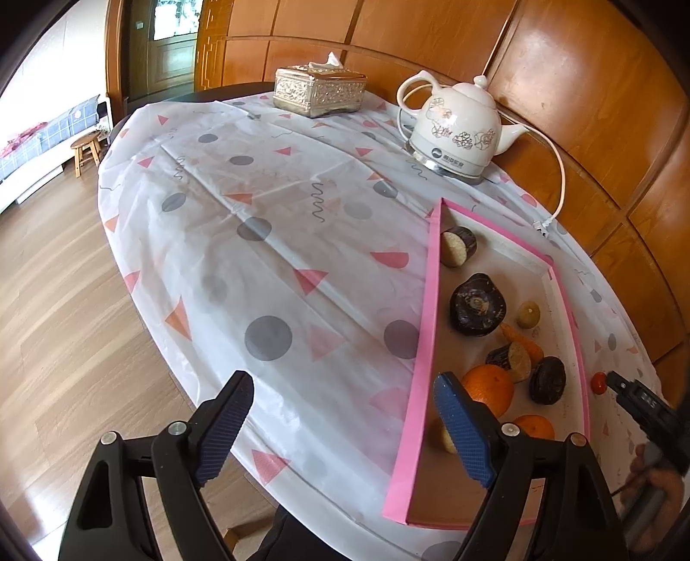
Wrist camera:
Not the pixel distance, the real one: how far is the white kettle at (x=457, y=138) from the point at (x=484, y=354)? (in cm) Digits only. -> 33
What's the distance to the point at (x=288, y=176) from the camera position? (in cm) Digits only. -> 28
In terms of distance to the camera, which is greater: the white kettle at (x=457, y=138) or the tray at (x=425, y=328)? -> white kettle
